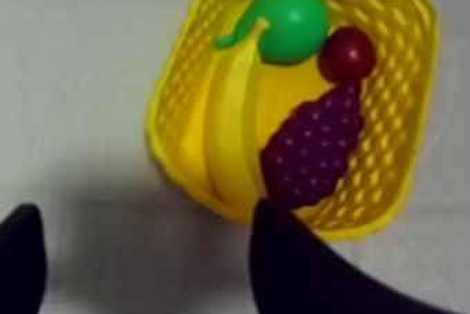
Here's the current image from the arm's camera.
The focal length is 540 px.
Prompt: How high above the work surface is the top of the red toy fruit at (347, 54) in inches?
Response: 1.7in.

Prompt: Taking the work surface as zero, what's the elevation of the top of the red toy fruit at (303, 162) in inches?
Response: 1.8in.

